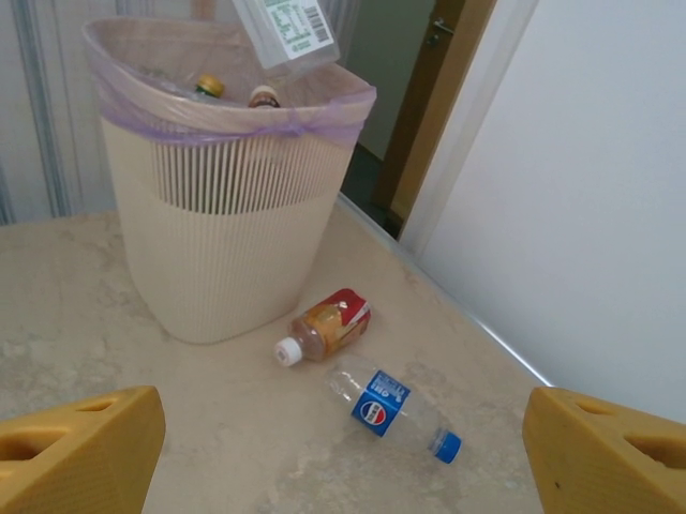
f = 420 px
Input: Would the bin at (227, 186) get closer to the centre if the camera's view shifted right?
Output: no
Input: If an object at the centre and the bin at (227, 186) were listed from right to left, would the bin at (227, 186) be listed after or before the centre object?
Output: after
